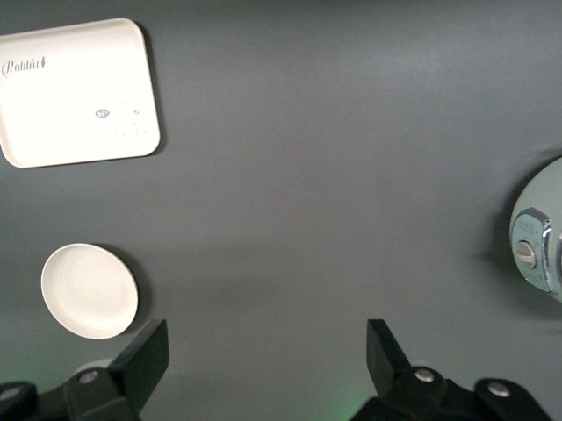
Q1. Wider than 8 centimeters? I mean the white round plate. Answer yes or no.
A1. Yes.

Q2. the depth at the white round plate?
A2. 67.0 centimeters.

